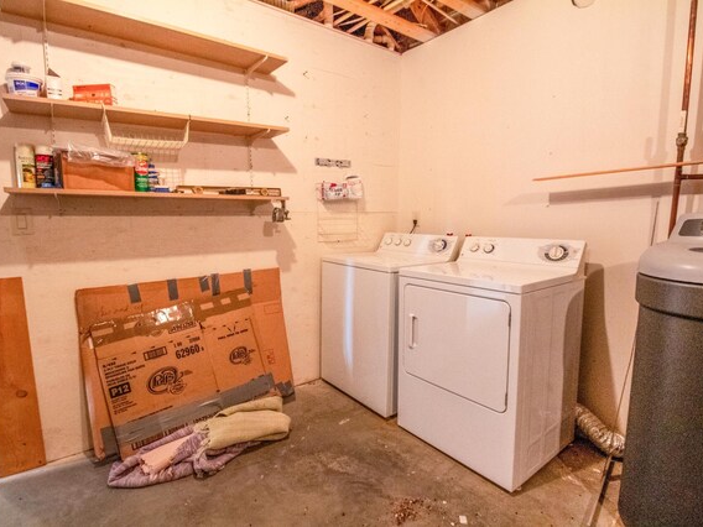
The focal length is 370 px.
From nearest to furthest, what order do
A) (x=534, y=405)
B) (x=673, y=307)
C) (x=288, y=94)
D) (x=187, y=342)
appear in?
1. (x=673, y=307)
2. (x=534, y=405)
3. (x=187, y=342)
4. (x=288, y=94)

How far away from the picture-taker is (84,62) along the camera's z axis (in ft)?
5.94

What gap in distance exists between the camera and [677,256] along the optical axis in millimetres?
1211

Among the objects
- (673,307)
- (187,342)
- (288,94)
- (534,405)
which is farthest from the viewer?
(288,94)

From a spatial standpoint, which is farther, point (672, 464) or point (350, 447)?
point (350, 447)

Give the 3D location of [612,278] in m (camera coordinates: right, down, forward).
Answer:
(1.36, 0.08, 1.98)

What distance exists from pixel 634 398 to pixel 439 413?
0.84 metres

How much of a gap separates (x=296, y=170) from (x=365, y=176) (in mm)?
628

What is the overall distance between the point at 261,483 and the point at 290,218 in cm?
158

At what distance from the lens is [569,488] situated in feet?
5.57

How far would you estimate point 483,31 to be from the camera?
8.10ft

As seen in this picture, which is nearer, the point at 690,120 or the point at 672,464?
the point at 672,464

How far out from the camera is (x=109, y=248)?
6.37ft

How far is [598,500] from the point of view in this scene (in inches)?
63.9

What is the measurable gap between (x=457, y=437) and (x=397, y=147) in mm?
2232

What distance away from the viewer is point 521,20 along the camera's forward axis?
7.45 feet

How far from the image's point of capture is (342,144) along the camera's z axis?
2780 millimetres

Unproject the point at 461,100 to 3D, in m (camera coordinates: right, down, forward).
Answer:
(0.77, -1.14, 2.63)

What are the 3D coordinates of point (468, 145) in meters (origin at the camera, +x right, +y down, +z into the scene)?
(0.81, -0.82, 2.61)

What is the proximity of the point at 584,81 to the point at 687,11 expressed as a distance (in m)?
0.44

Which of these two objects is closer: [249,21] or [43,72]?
[43,72]

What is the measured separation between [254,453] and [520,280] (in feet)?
5.14

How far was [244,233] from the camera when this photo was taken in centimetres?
238
